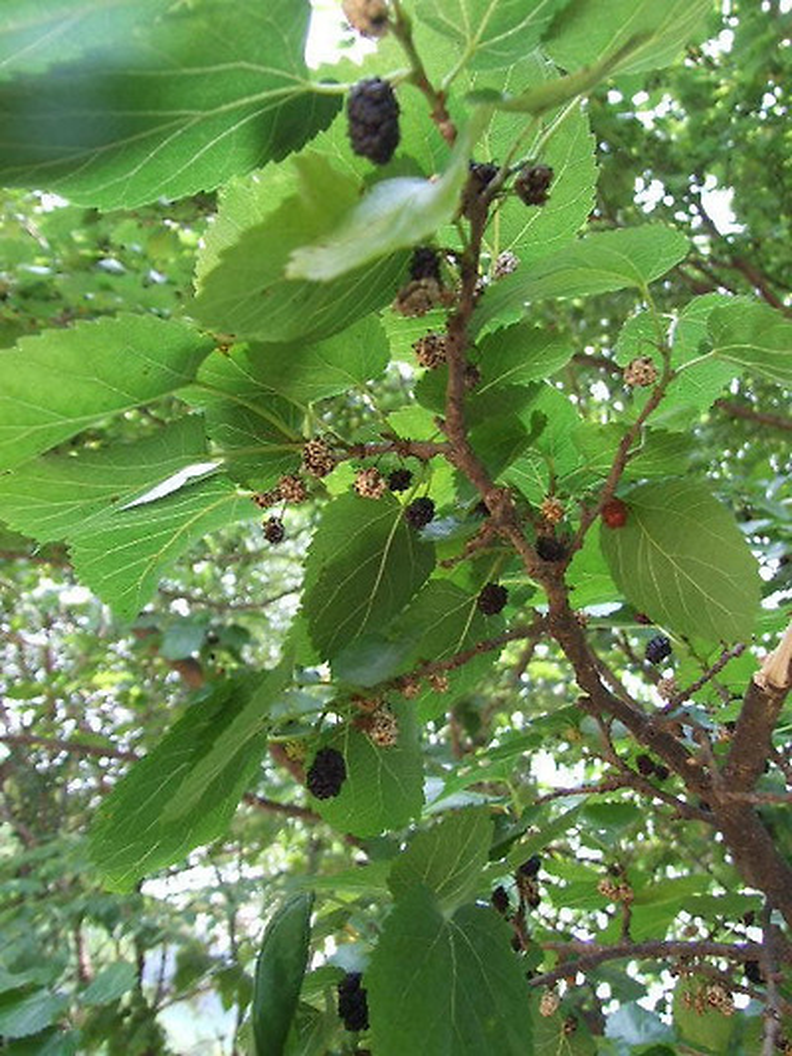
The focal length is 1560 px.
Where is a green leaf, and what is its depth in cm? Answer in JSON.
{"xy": [175, 771], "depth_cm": 50.0}
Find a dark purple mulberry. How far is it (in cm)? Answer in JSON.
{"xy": [373, 119], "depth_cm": 38.0}
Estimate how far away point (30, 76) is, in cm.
36.2
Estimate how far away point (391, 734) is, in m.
0.52
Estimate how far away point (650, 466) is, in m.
0.52
